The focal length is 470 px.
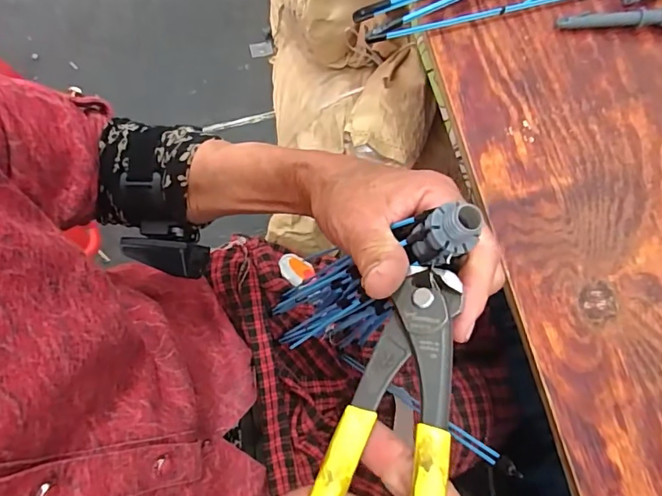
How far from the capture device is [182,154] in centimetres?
33.4

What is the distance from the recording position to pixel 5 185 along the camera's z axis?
238mm

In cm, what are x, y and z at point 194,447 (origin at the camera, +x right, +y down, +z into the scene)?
(-8.9, 13.1, 30.3)

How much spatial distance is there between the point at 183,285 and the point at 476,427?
35.9cm

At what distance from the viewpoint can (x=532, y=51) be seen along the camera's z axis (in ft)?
1.341

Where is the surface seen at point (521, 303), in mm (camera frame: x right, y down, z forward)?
(141, 42, 345)

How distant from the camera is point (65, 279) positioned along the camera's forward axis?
0.843 feet

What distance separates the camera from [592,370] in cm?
33.2

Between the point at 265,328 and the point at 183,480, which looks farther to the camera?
the point at 265,328

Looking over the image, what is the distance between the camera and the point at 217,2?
1.420 metres

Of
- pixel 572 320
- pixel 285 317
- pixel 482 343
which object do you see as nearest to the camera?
pixel 572 320

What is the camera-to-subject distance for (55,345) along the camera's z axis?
22.5 centimetres

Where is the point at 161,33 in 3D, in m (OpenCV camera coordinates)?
(-0.498, -0.631, 1.414)

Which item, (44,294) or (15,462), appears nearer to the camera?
(15,462)

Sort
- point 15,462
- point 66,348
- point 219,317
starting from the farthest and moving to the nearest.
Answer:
point 219,317, point 66,348, point 15,462

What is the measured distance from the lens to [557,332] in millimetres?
339

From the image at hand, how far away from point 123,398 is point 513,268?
0.931ft

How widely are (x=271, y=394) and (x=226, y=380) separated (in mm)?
53

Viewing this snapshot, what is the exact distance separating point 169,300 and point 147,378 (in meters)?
0.159

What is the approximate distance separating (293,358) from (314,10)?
23.16 inches

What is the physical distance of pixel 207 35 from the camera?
1.400 metres

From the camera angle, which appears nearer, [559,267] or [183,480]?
[183,480]
